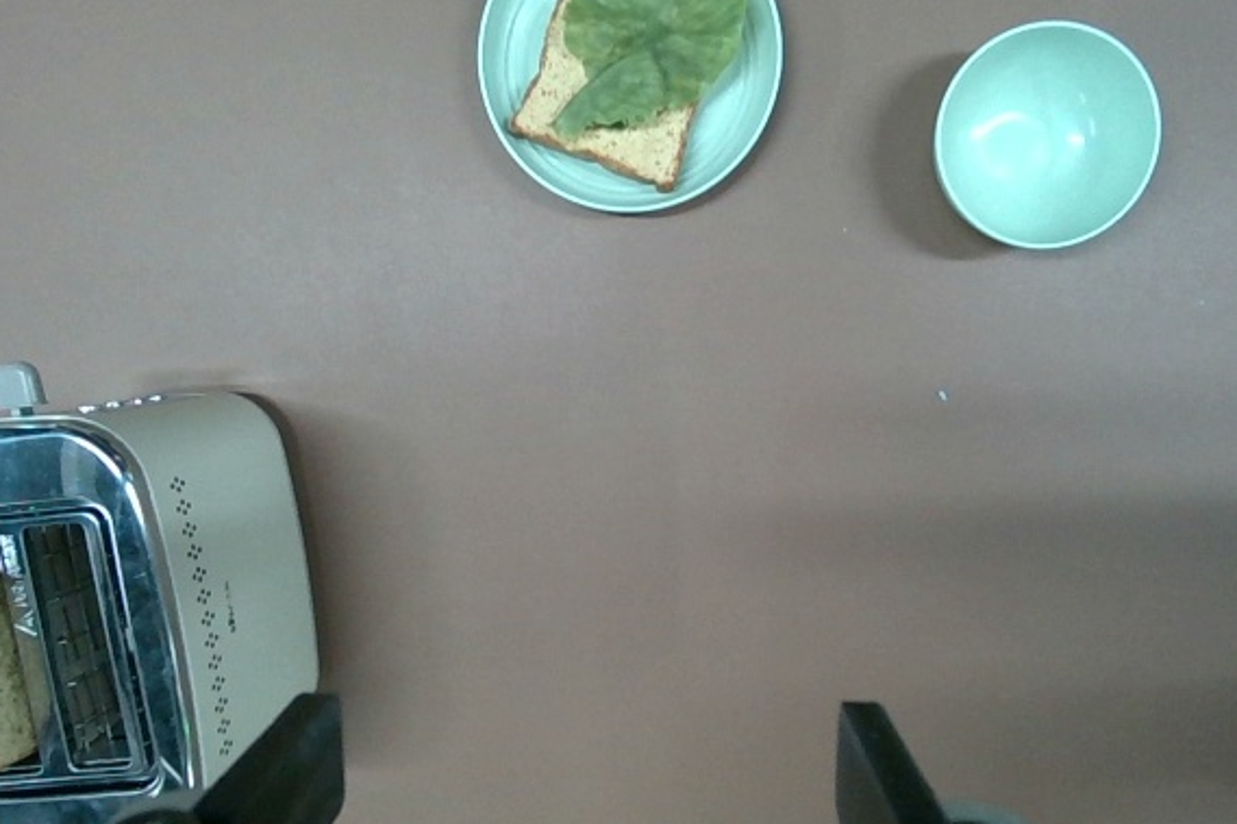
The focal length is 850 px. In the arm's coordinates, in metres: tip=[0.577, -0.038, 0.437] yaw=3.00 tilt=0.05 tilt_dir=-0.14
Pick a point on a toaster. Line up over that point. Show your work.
Toaster: pixel (138, 518)
Where the gripper would land: (663, 462)
Error right in the picture ≈ -0.273 m
Error up in the picture ≈ -0.005 m
Picture right, in the arm's axes = (cos(yaw), sin(yaw)) = (cos(3.00), sin(3.00)) = (-0.990, 0.141)
Picture up, in the arm's axes = (-sin(yaw), cos(yaw)) = (-0.141, -0.990)
Move = error right · picture right + error up · picture up = -0.273 · (-0.990, 0.141) + (-0.005) · (-0.141, -0.990) = (0.271, -0.034) m
New position = tip + move = (0.577, -0.038) + (0.271, -0.034) = (0.848, -0.072) m
Distance to move = √(0.271² + (-0.034)²) = 0.273 m
Lined up before the move (within 0.02 m)? 0.273 ≥ 0.02, so no
